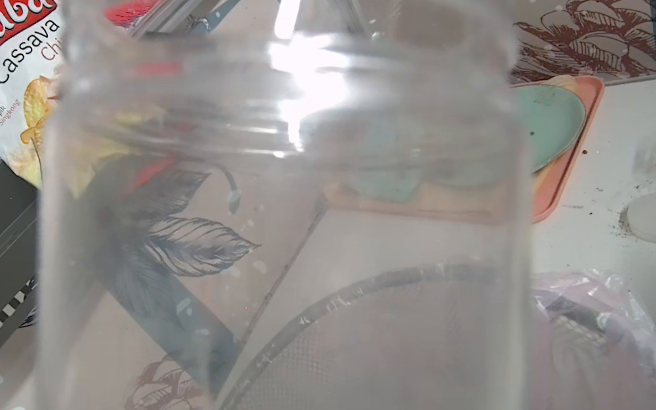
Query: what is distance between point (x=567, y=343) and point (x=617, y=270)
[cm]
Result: It comes to 34.8 centimeters.
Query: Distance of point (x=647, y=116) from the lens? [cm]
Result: It's about 63.3 centimeters away.
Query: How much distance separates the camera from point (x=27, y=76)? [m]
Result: It's roughly 0.398 meters from the lens.
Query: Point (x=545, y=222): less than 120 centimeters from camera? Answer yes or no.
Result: Yes
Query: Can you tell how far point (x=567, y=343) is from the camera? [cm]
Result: It's 21.5 centimeters away.
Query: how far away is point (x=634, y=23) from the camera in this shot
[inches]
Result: Estimated at 27.8 inches.
